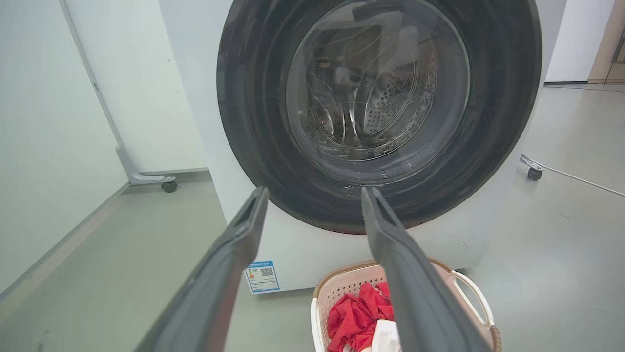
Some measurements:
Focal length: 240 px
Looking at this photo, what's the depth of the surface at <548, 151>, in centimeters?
122.7
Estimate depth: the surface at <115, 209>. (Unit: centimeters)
103.4
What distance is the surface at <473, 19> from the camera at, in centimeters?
30.7
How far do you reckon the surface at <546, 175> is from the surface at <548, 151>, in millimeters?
314
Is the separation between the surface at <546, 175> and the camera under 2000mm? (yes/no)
Yes.
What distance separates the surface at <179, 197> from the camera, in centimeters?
111.2
